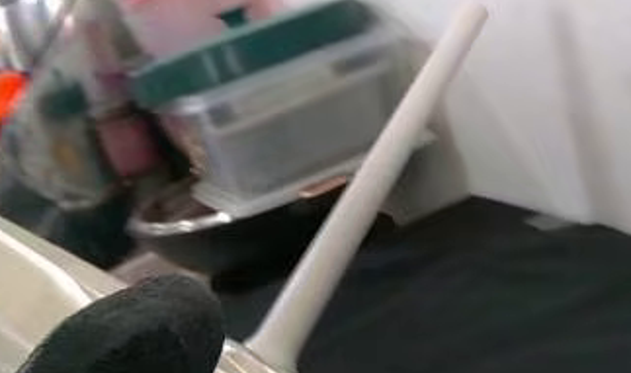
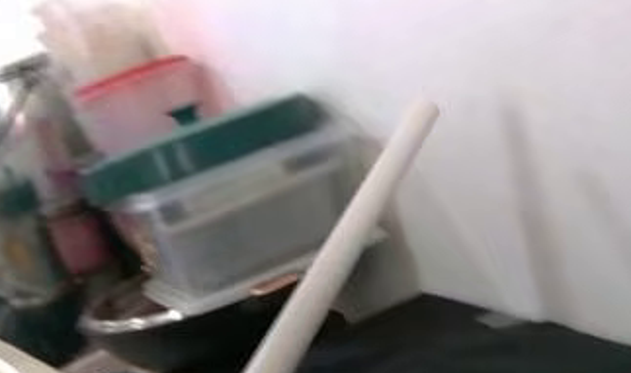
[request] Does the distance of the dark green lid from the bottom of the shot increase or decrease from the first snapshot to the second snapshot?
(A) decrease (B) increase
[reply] A
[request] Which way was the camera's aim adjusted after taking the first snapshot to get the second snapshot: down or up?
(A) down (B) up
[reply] B
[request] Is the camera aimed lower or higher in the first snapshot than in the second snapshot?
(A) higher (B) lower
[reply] B
